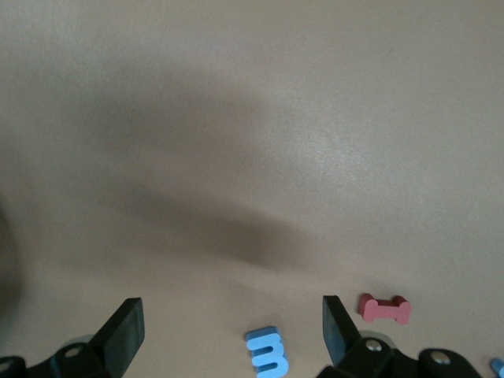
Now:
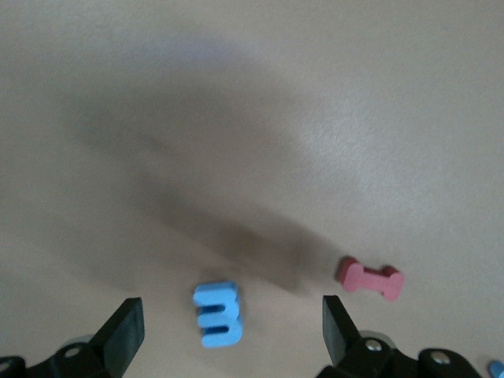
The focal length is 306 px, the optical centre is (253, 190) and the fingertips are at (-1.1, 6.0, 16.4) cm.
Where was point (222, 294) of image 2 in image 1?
[269, 338]
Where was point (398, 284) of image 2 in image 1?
[407, 311]
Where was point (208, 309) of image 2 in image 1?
[259, 351]
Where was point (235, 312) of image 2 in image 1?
[281, 351]
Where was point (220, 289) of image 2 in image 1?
[267, 334]
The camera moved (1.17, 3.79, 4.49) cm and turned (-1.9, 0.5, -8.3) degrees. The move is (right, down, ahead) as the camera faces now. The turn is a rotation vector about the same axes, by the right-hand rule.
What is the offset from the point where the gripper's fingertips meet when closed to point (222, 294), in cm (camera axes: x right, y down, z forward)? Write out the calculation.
In image 1: (269, 338)
Lens distortion: small
Corrected for the turn = (269, 338) rotated by (1.9, -0.5, 8.3) degrees = (246, 326)
Parallax in y = 326 − 294 = 32 px
Pixels from centre = 326 − 190 = 136 px
Depth = (focal length × move down − pixels from centre × move ahead) ÷ parallax = (306 × 3.79 − 136 × 4.49) ÷ 32 = (1159.74 − 610.64) ÷ 32 = 549.1 ÷ 32 = 17.2 cm
Right of the camera = (x − centre x) × depth ÷ focal length = (222 − 253) × 17.2 ÷ 306 = -1.7 cm
Down from the camera = (y − centre y) × depth ÷ focal length = (294 − 190) × 17.2 ÷ 306 = 5.8 cm
Offset = (right, down, depth) − fingertips = (-1.7, 5.8, 17.2) − (-1.1, 6.0, 16.4) = (-0.6, -0.2, 0.8) cm
Is that point where the fingertips would close? maybe
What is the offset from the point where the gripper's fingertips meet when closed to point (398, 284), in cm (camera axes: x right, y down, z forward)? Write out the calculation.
In image 1: (407, 311)
Lens distortion: small
Corrected for the turn = (407, 311) rotated by (1.9, -0.5, 8.3) degrees = (384, 319)
Parallax in y = 319 − 284 = 35 px
Pixels from centre = 319 − 190 = 129 px
Depth = (focal length × move down − pixels from centre × move ahead) ÷ parallax = (306 × 3.79 − 129 × 4.49) ÷ 35 = (1159.74 − 579.21) ÷ 35 = 580.53 ÷ 35 = 16.6 cm
Right of the camera = (x − centre x) × depth ÷ focal length = (398 − 253) × 16.6 ÷ 306 = 7.9 cm
Down from the camera = (y − centre y) × depth ÷ focal length = (284 − 190) × 16.6 ÷ 306 = 5.1 cm
Offset = (right, down, depth) − fingertips = (7.9, 5.1, 16.6) − (-1.1, 6.0, 16.4) = (9.0, -0.9, 0.2) cm
Is that point where the fingertips would close? no
